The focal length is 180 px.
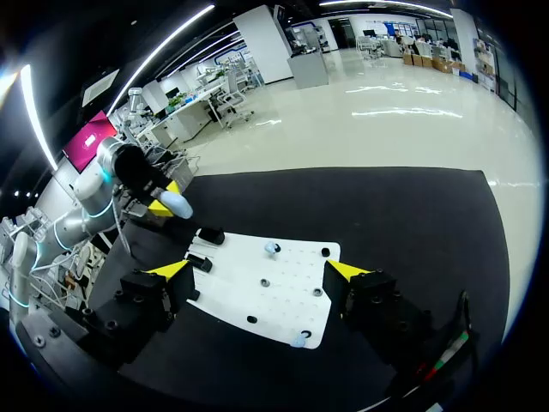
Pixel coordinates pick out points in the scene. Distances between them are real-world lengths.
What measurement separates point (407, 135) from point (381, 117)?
501 mm

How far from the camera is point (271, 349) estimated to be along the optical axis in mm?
186

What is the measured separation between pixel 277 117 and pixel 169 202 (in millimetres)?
2765

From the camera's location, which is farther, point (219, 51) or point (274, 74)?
point (219, 51)

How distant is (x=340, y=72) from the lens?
344.4 centimetres

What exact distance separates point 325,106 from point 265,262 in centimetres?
274.9

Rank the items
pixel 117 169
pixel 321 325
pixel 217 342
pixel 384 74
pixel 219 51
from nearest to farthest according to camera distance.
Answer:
1. pixel 321 325
2. pixel 217 342
3. pixel 117 169
4. pixel 384 74
5. pixel 219 51

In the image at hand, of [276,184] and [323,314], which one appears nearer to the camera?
[323,314]

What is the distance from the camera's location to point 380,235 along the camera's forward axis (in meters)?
0.24

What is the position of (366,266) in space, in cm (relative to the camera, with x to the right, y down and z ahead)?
(14.6, 9.4, 21.8)

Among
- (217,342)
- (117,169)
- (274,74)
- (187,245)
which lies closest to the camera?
(217,342)

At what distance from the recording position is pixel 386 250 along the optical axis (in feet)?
0.72

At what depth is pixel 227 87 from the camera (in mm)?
2985

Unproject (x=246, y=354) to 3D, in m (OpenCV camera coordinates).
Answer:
(-0.026, 0.221, 0.189)

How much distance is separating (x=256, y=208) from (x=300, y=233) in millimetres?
116

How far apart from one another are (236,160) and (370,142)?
1543 millimetres

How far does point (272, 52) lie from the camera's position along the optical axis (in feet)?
12.02

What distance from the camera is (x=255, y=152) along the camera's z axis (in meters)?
2.15

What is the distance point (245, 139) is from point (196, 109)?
2.14 meters

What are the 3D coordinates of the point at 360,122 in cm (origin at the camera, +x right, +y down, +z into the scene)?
(113.3, -92.3, 178.1)

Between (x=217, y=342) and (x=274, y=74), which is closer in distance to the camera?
(x=217, y=342)

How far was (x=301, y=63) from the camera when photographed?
286.9 centimetres

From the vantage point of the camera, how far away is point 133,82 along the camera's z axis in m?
3.48
